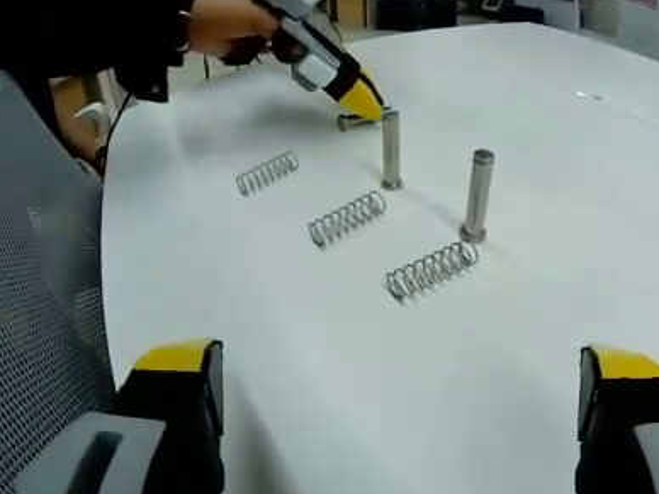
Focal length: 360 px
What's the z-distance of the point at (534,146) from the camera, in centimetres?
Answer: about 28.2 cm
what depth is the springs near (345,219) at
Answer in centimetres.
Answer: about 24.0 cm
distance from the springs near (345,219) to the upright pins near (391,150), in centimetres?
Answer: about 5.8 cm
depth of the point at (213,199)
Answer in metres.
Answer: about 0.279 m
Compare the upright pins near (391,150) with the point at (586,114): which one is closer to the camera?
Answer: the upright pins near (391,150)
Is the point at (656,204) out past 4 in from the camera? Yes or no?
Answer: yes
